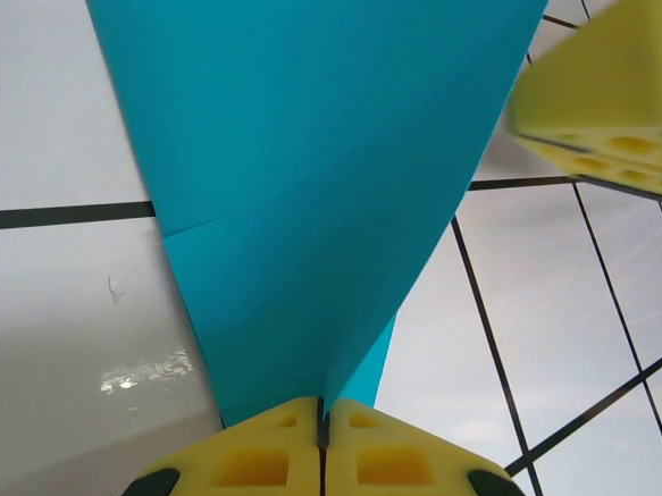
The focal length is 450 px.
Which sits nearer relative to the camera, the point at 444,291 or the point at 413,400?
the point at 413,400

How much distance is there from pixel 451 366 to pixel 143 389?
0.096m

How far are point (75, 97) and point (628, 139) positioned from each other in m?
0.134

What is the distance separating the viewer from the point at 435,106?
108mm

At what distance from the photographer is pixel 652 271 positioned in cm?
25.3

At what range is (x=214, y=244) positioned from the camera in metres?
0.106

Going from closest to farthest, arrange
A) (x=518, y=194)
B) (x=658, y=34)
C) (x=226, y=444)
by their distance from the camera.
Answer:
(x=226, y=444), (x=658, y=34), (x=518, y=194)

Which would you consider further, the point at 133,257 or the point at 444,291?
the point at 444,291

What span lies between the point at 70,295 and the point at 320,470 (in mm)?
64

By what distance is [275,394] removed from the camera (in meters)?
0.100

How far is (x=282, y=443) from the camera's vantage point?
71 millimetres

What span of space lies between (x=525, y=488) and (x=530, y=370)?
41 mm

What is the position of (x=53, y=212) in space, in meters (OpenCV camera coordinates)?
(-0.060, -0.008, 0.094)

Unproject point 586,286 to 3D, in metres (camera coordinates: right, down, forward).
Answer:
(0.118, 0.018, 0.209)

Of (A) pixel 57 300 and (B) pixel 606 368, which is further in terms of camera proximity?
(B) pixel 606 368

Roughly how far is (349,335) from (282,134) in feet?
0.170

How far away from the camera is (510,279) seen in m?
0.178

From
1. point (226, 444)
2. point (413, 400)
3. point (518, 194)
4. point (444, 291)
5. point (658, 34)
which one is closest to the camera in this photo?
point (226, 444)

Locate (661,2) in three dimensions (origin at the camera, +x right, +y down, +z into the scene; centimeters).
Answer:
(6.7, -5.0, 9.4)

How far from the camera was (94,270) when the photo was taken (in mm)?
96

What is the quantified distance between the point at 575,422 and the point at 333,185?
144 millimetres

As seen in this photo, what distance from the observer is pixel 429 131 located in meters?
0.107

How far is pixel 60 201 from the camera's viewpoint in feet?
0.315
